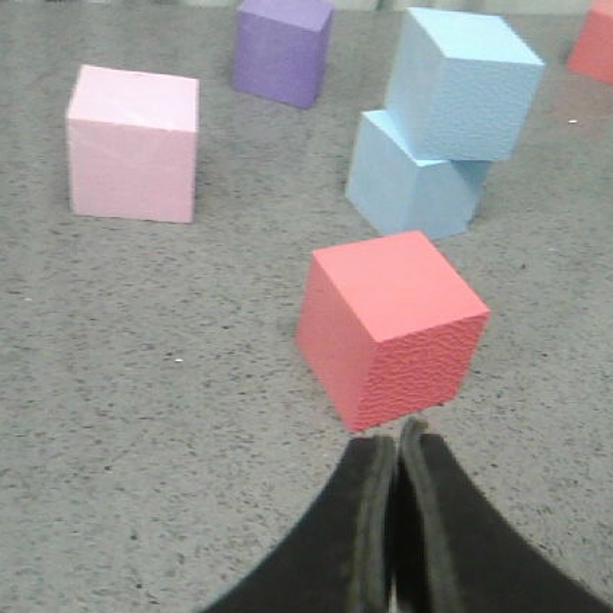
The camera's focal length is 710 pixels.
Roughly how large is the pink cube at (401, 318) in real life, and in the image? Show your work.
Real size ≈ 8.8 cm
Edge pixels: (303, 352), (474, 293)
Apparent size = √((474 − 303)² + (352 − 293)²) = 181 px
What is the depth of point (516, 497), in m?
0.320
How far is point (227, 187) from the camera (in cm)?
44.7
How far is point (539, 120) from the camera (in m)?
0.619
